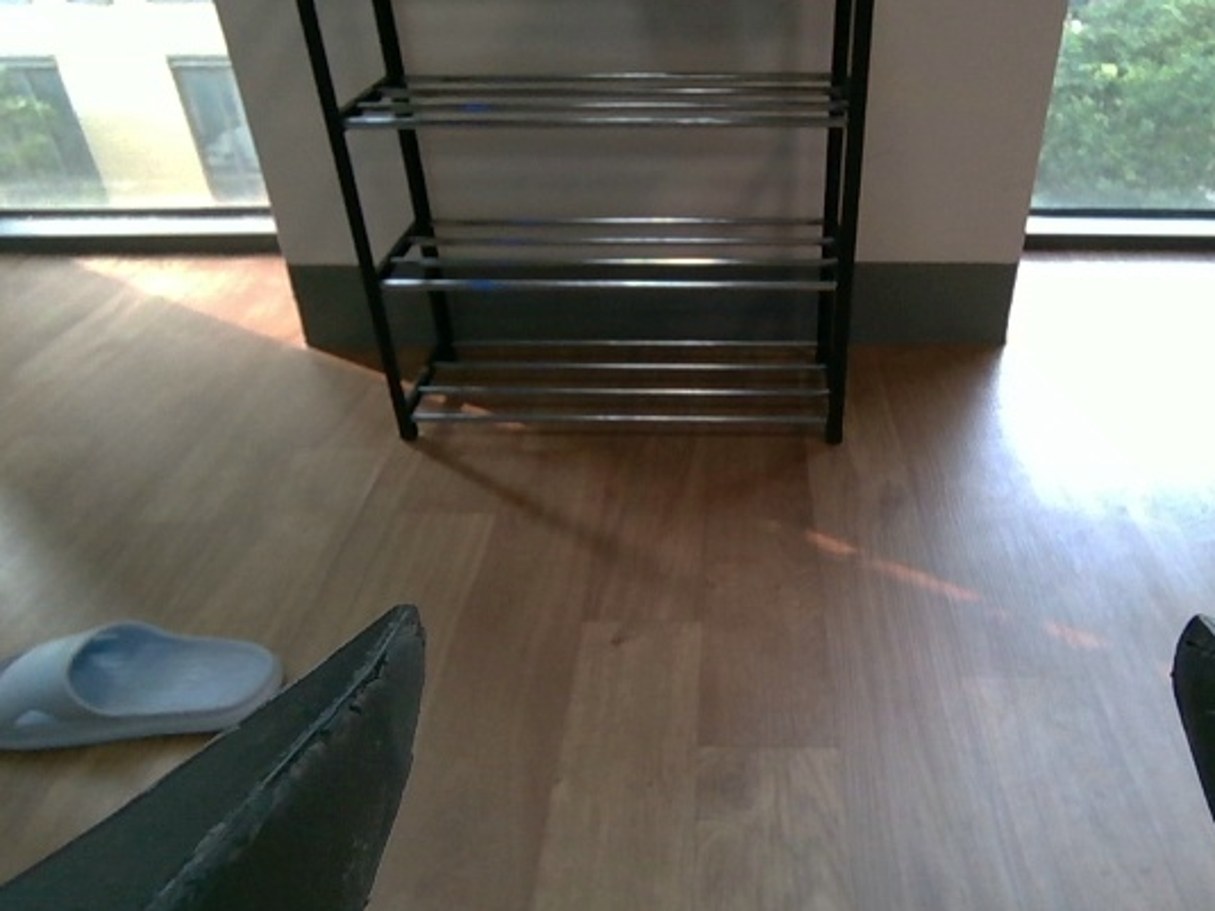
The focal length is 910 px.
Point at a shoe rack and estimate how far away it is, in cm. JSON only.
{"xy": [673, 378], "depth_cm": 116.8}
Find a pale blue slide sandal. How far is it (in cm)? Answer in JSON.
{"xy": [128, 680], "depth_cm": 71.1}
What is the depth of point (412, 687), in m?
0.094
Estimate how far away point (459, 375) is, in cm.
115.7
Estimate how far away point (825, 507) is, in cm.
92.9
